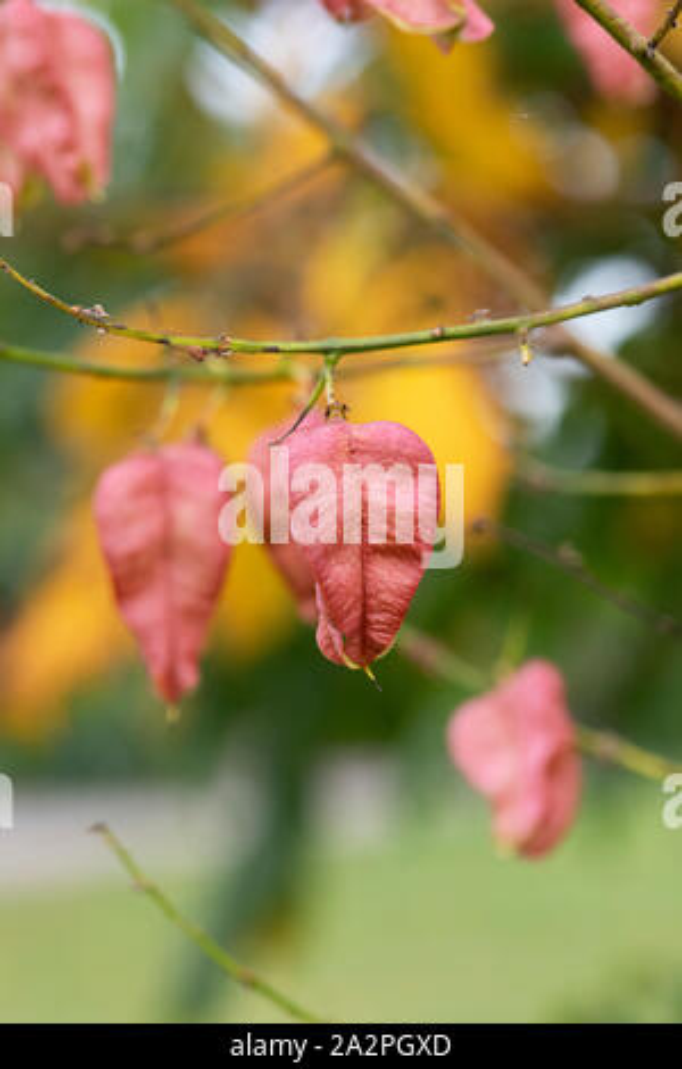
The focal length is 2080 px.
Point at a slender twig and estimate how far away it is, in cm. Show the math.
Pixel: (201, 219)
Edges: (69, 251), (330, 162)
Size in pixels = sqrt((330 - 69)**2 + (251 - 162)**2) = 276 px
True size ~ 5.9 cm
Depth = focal length * true size / size in pixels = 2080 * 5.9 / 276 = 44.5 cm
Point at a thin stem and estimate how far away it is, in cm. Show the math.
Pixel: (201, 933)
Edges: (92, 829), (317, 1022)
Size in pixels = sqrt((317 - 92)**2 + (1022 - 829)**2) = 296 px
True size ~ 5.2 cm
Depth = focal length * true size / size in pixels = 2080 * 5.2 / 296 = 36.5 cm
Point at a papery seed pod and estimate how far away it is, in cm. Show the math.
Pixel: (164, 553)
Edges: (157, 449), (173, 701)
Size in pixels = sqrt((173 - 157)**2 + (701 - 449)**2) = 253 px
True size ~ 4.2 cm
Depth = focal length * true size / size in pixels = 2080 * 4.2 / 253 = 34.5 cm
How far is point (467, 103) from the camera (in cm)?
60.6
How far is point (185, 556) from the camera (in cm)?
34.8
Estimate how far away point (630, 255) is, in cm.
61.4
